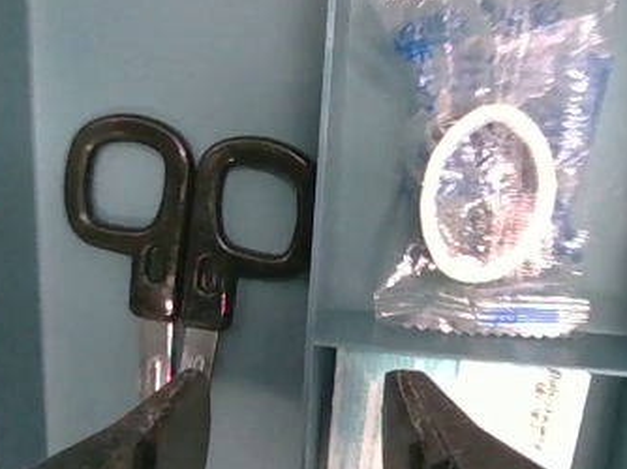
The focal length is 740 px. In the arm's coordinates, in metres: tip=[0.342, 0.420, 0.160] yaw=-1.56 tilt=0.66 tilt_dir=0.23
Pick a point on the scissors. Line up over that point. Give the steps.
Scissors: pixel (186, 274)
Where the gripper would land: (305, 365)
Gap right in the picture ≈ -0.032 m
Gap up in the picture ≈ 0.015 m
Picture right, in the arm's axes = (cos(yaw), sin(yaw)) = (cos(-1.56), sin(-1.56)) = (0.011, -1.000)
Picture up, in the arm's axes = (-sin(yaw), cos(yaw)) = (1.000, 0.011)
Move = gap right × picture right + gap up × picture up = -0.032 × (0.011, -1.000) + 0.015 × (1.000, 0.011) = (0.015, 0.032) m
Target = tip + move = (0.342, 0.420) + (0.015, 0.032) = (0.357, 0.452) m
Length of the move = √(0.015² + 0.032²) = 0.035 m
Lined up already (within 0.02 m)? 0.035 ≥ 0.02, so no
